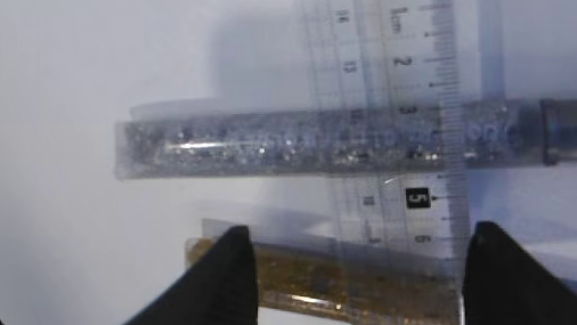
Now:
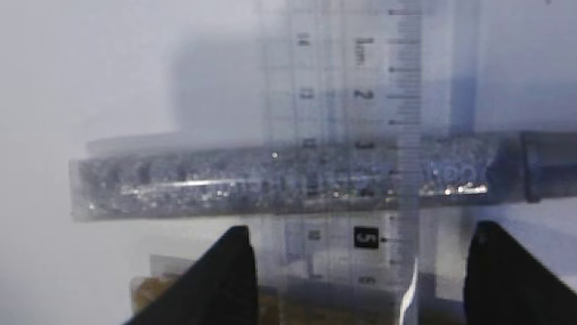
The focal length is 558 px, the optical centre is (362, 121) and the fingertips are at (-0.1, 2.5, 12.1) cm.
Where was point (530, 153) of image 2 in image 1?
[550, 117]
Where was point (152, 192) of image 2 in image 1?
[193, 150]
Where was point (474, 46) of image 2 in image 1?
[499, 18]
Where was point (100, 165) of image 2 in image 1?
[144, 126]
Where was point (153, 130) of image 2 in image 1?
[195, 96]
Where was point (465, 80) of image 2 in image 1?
[493, 50]
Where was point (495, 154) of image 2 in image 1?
[516, 116]
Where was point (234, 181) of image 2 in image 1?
[271, 140]
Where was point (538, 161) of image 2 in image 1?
[557, 125]
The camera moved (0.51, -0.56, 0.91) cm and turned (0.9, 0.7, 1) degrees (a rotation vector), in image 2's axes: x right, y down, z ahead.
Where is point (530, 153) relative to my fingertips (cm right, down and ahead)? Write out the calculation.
In image 1: (550, 117)
Lens distortion: small
Without the rotation = (550, 117) rotated by (-0.9, -0.7, -1) degrees = (542, 123)
Parallax in y = 123 - 153 = -30 px
Pixels from centre = 123 - 121 = 2 px
Depth = (focal length * move down - pixels from centre * move ahead) / parallax = (558 * (-0.56) - 2 * 0.91) / (-30) = (-312.48 - 1.82) / (-30) = -314.3 / (-30) = 10.5 cm
Right of the camera = (x - centre x) * depth / focal length = (530 - 362) * 10.5 / 558 = 3.2 cm
Down from the camera = (y - centre y) * depth / focal length = (153 - 121) * 10.5 / 558 = 0.6 cm
Offset = (right, down, depth) - fingertips = (3.2, 0.6, 10.5) - (-0.1, 2.5, 12.1) = (3.3, -1.9, -1.6) cm
Between the fingers? no
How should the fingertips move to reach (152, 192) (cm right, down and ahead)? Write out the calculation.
In image 1: (193, 150)
Lens distortion: small
Without the rotation = (193, 150) rotated by (-0.9, -0.7, -1) degrees = (186, 162)
Parallax in x = 186 - 152 = 34 px
Pixels from centre = 186 - 362 = -176 px
Depth = (focal length * move right - pixels from centre * move ahead) / parallax = (558 * 0.51 - (-176) * 0.91) / 34 = (284.58 - (-160.16)) / 34 = 444.74 / 34 = 13.1 cm
Right of the camera = (x - centre x) * depth / focal length = (152 - 362) * 13.1 / 558 = -4.9 cm
Down from the camera = (y - centre y) * depth / focal length = (192 - 121) * 13.1 / 558 = 1.7 cm
Offset = (right, down, depth) - fingertips = (-4.9, 1.7, 13.1) - (-0.1, 2.5, 12.1) = (-4.8, -0.8, 1.0) cm
Between the fingers? maybe
